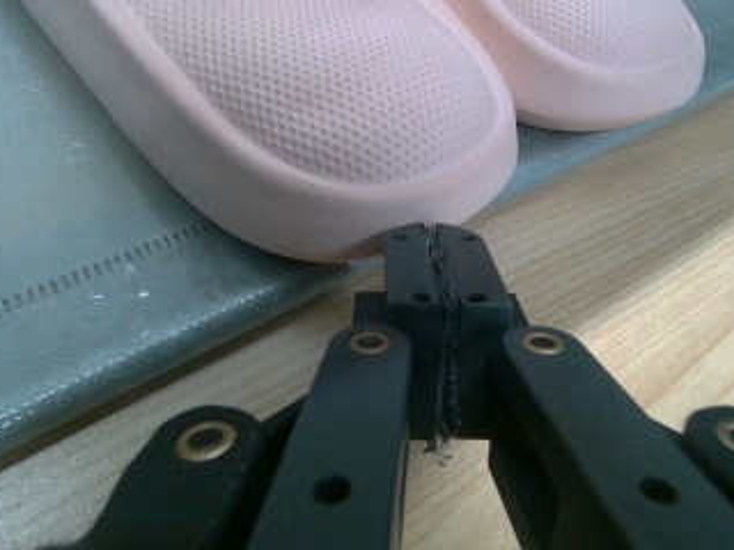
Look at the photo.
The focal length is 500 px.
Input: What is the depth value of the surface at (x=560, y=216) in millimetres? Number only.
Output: 150
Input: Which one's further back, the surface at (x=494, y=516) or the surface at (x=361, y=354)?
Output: surface at (x=494, y=516)
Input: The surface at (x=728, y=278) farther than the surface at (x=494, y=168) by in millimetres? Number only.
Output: 37
